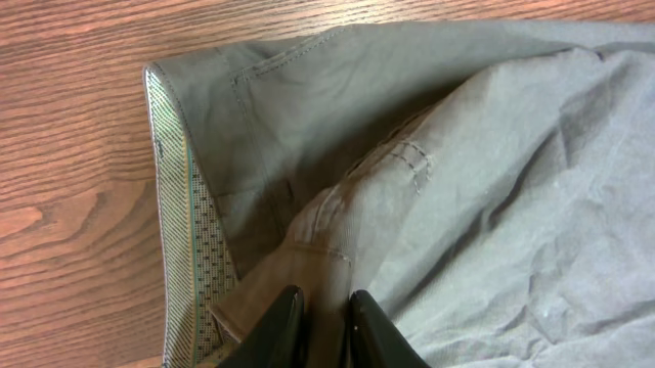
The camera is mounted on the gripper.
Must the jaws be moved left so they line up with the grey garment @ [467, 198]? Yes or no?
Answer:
no
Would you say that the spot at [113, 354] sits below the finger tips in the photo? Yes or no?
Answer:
yes
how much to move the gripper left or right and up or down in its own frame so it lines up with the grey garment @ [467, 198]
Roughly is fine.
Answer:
right 9 cm / down 3 cm
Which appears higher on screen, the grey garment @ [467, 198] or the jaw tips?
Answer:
the grey garment @ [467, 198]
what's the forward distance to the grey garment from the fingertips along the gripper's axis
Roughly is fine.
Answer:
around 12 cm
